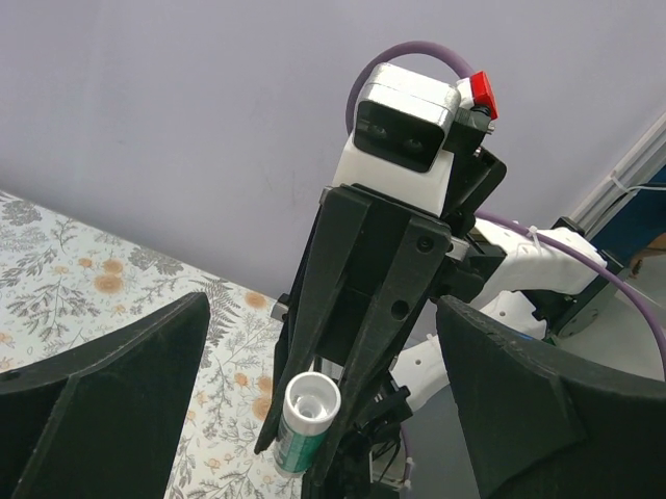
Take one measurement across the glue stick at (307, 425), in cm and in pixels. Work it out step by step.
Physical size ≈ 1.8 cm
Opposite edges: (281, 420), (327, 430)
Size in the image = sqrt((327 - 281)^2 + (430 - 420)^2) = 47 px
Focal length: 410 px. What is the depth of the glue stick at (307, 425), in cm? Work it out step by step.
Distance = focal length * physical size / size in the image = 410 * 1.8 / 47 = 15.7 cm
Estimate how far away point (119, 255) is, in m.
0.675
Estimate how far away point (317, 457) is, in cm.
16.7
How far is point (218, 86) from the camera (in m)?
0.603
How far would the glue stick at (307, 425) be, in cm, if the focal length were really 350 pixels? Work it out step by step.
Distance = focal length * physical size / size in the image = 350 * 1.8 / 47 = 13.4 cm
